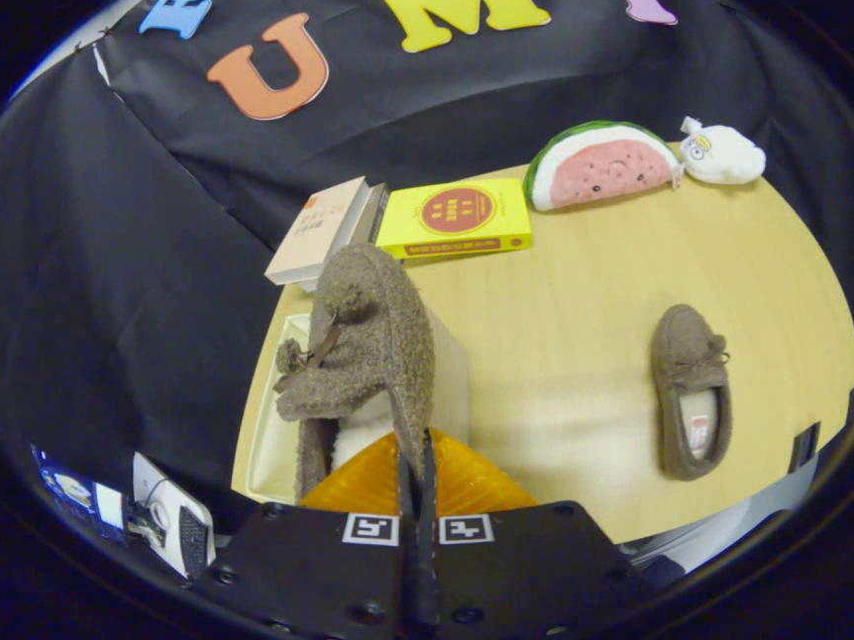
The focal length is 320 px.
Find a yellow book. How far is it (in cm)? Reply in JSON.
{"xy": [461, 217], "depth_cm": 54.2}
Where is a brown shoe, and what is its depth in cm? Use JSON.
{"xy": [690, 356], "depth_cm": 24.0}
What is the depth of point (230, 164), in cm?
76.4
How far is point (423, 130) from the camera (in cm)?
71.3
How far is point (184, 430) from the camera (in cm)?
65.8
